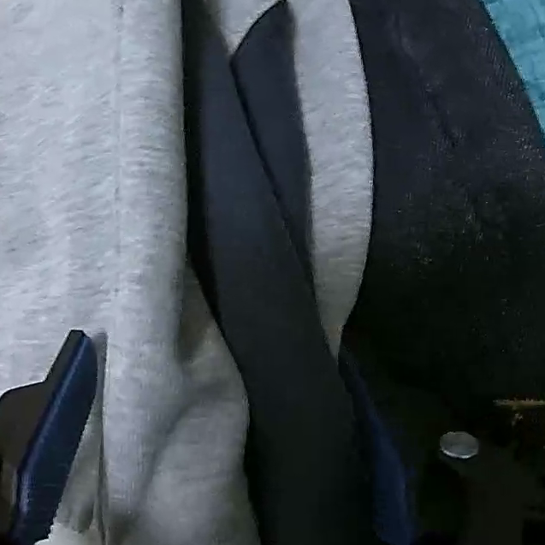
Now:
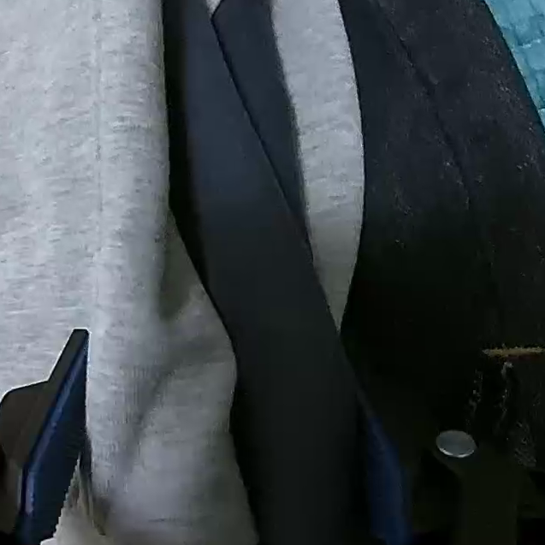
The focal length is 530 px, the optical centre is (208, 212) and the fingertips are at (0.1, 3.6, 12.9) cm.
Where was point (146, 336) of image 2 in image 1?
[163, 379]
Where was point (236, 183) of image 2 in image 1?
[248, 224]
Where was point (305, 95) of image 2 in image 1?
[319, 133]
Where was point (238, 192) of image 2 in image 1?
[249, 233]
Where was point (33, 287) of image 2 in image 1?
[46, 318]
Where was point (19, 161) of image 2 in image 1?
[40, 195]
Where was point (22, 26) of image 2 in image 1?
[46, 61]
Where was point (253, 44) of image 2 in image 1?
[272, 87]
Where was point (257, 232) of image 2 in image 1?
[267, 275]
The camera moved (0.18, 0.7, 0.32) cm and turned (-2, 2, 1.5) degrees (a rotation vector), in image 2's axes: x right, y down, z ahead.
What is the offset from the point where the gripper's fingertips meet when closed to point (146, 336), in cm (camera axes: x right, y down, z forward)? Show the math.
In image 1: (163, 379)
Lens distortion: too large to triangulate
Depth by eye ≈ 9.7 cm
Right of the camera = (x - centre x) × depth / focal length = (146 - 208) × 9.7 / 530 = -1.1 cm
Down from the camera = (y - centre y) × depth / focal length = (336 - 212) × 9.7 / 530 = 2.3 cm
Offset = (right, down, depth) - fingertips = (-1.1, 2.3, 9.7) - (0.1, 3.6, 12.9) = (-1.2, -1.3, -3.2) cm
Between the fingers? no
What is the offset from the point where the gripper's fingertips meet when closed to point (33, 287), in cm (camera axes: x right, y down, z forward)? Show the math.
In image 1: (46, 318)
Lens distortion: too large to triangulate
Depth by eye ≈ 12.8 cm
Right of the camera ≈ -4.4 cm
Down from the camera ≈ 1.9 cm
Offset = (right, down, depth) - fingertips = (-4.4, 1.9, 12.8) - (0.1, 3.6, 12.9) = (-4.5, -1.7, -0.1) cm
Between the fingers? maybe
